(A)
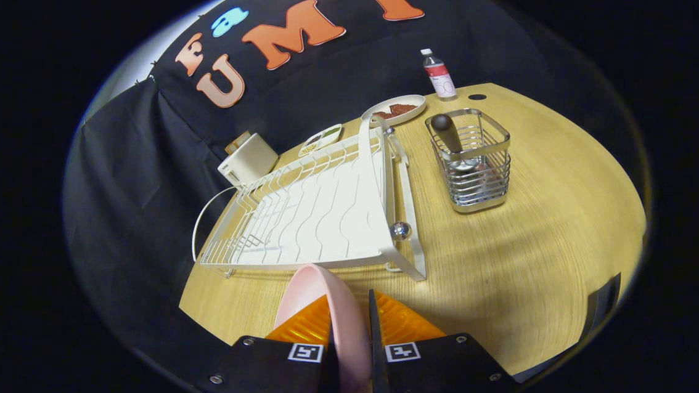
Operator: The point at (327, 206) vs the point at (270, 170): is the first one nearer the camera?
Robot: yes
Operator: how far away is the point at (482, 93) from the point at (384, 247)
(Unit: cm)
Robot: 59.7 centimeters
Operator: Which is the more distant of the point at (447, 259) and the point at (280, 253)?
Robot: the point at (280, 253)
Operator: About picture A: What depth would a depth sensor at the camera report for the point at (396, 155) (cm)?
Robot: 33.6 centimeters
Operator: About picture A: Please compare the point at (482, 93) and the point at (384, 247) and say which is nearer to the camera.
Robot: the point at (384, 247)
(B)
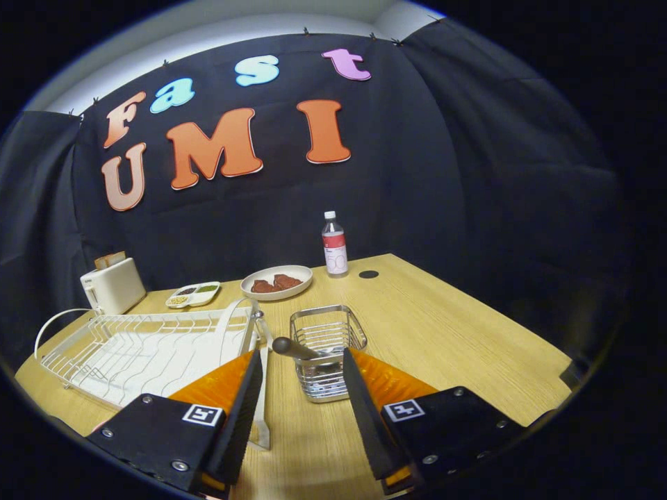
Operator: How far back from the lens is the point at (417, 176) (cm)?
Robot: 78.3 centimeters
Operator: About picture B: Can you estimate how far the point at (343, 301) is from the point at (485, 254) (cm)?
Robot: 83.9 centimeters
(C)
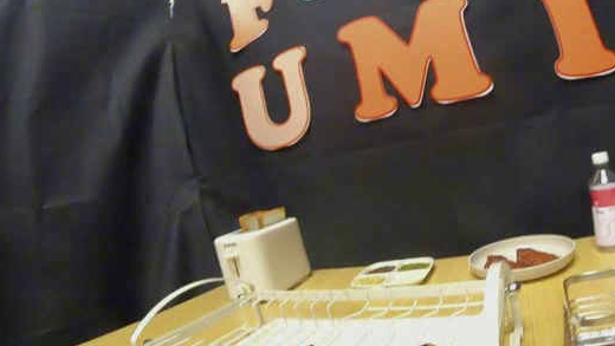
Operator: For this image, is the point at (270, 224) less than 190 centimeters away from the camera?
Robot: yes
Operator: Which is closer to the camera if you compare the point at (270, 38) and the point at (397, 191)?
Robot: the point at (397, 191)
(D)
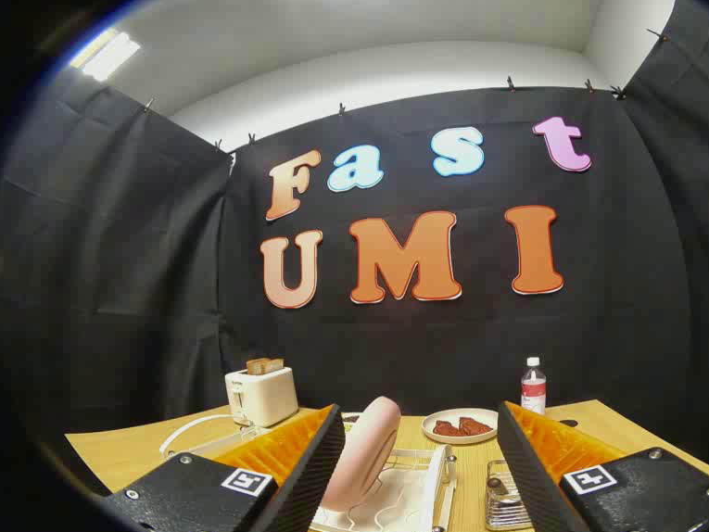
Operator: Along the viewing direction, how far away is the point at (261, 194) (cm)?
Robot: 126.4 centimeters
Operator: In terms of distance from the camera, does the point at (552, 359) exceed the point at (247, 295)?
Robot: no
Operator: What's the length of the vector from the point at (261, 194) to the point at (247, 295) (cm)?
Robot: 49.4 centimeters
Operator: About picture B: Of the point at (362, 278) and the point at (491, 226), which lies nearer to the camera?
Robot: the point at (362, 278)
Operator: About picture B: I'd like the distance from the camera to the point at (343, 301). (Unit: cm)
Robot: 46.1 centimeters
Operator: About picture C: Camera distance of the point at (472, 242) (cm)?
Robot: 82.3 centimeters
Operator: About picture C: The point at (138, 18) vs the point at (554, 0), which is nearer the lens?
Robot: the point at (554, 0)
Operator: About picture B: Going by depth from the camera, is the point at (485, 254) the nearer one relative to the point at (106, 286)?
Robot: no
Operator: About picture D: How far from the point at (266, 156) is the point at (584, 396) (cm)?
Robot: 165.5 centimeters
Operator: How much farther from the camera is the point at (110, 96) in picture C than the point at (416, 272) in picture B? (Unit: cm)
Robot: 60.8 centimeters
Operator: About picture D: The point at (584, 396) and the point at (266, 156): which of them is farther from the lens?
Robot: the point at (266, 156)
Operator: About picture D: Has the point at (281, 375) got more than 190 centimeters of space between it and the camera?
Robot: no
